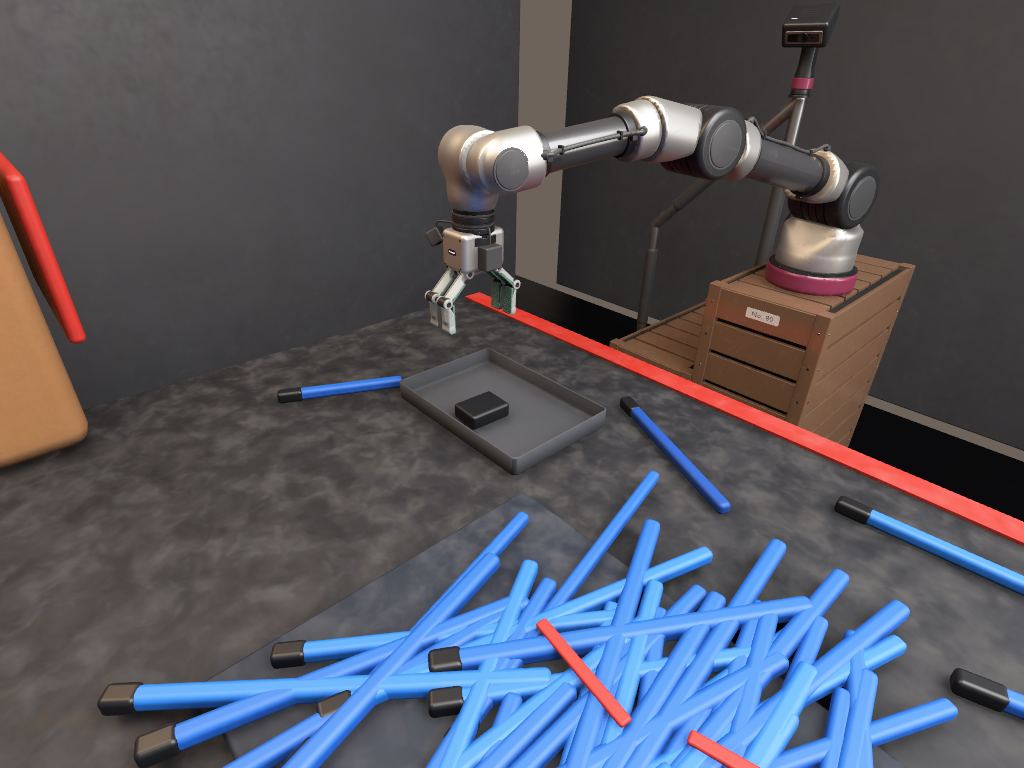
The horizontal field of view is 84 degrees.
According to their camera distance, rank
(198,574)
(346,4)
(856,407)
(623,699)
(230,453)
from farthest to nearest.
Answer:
(346,4) > (856,407) > (230,453) > (198,574) > (623,699)

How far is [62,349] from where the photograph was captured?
1.685 m

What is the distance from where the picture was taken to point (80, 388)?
1754 millimetres

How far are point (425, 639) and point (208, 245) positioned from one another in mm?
1701

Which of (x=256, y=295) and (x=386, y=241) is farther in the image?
(x=386, y=241)

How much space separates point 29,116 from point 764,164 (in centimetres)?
175.4

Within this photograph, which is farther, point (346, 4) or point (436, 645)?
point (346, 4)

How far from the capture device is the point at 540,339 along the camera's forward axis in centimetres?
130.5

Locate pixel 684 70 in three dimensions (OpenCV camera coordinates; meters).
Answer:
(0.810, -1.473, 2.680)

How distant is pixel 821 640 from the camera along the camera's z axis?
59.7 cm

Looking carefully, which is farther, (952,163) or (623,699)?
(952,163)

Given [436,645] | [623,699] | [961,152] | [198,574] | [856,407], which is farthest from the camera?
[961,152]

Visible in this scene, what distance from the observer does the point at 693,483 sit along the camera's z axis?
850mm

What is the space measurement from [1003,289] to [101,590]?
2734 millimetres

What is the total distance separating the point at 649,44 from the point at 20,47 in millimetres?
2459

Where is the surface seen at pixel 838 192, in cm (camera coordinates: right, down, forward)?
(61.9, -36.3, 108.2)

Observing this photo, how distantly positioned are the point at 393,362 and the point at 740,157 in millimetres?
746

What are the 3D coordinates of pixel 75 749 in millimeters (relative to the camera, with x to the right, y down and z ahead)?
(-398, 333, 520)

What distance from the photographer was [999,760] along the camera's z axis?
0.524m

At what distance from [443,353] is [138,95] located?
47.44 inches

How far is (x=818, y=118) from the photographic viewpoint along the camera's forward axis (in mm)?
2336

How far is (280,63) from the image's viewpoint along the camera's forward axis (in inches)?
70.55

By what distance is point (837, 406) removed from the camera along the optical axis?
4.525ft
